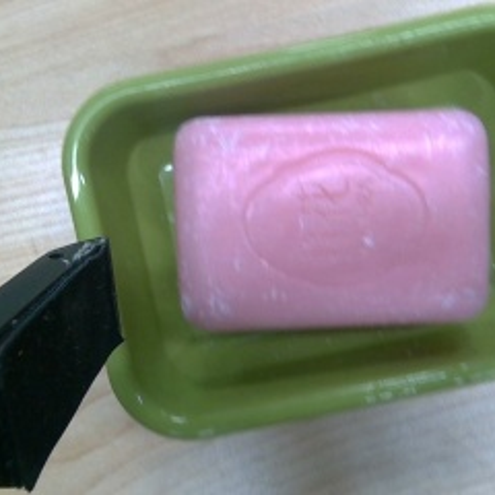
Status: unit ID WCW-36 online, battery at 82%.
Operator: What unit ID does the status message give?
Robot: The unit ID is WCW-36.
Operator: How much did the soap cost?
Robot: I can't tell the soap's price from a photo.
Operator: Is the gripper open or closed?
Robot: Can't tell; only one finger shows.
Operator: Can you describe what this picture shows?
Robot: A pink bar of soap sits in a green dish on a light wood-grain surface, with a black gripper finger at the left edge.
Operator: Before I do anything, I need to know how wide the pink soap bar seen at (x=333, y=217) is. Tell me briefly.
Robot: Something like 0.05 metres.
